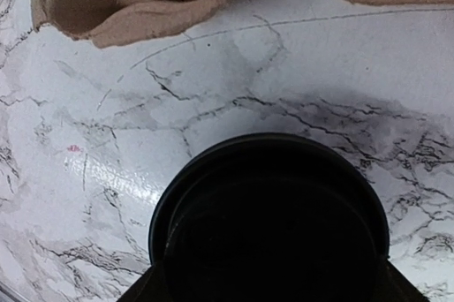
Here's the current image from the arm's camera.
1. With sorted(objs, key=lambda o: -o.x), would the marble appear after or before a detection at the image's centre column?
before
2. From the camera's view, to sweep the marble away from the gripper, do you sweep to the left?
no
